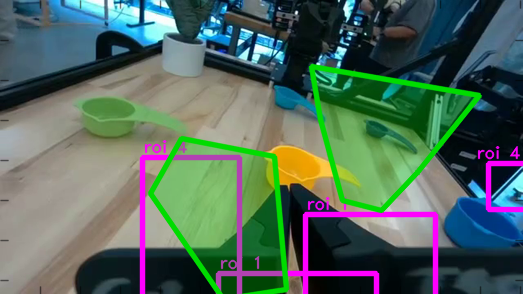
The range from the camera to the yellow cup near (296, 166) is 36 cm.
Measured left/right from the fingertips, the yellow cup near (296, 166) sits 3 cm right.
